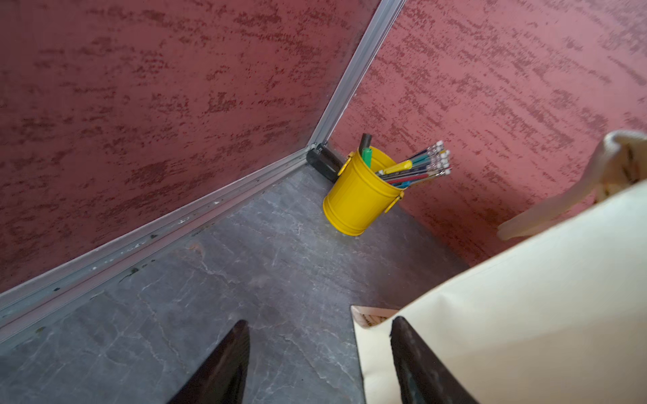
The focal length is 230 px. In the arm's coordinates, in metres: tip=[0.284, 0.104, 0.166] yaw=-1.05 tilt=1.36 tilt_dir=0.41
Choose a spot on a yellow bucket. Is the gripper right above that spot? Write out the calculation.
Yellow bucket: pixel (360, 195)
Where the gripper would land: (230, 403)
Error right in the image: about 0.108 m
Error up in the image: about 0.226 m
Image right, in the arm's axes = (cos(yaw), sin(yaw)) = (cos(-1.05), sin(-1.05)) = (0.498, -0.867)
Image up, in the arm's axes = (-sin(yaw), cos(yaw)) = (0.867, 0.498)
Move = error right * image right + error up * image up = 0.108 * (0.498, -0.867) + 0.226 * (0.867, 0.498) = (0.250, 0.019) m
New position = tip + move = (0.284, 0.104) + (0.250, 0.019) = (0.534, 0.123) m
Length of the move = sqrt(0.250^2 + 0.019^2) = 0.251 m
Lined up (within 0.02 m)? 0.251 >= 0.02, so no
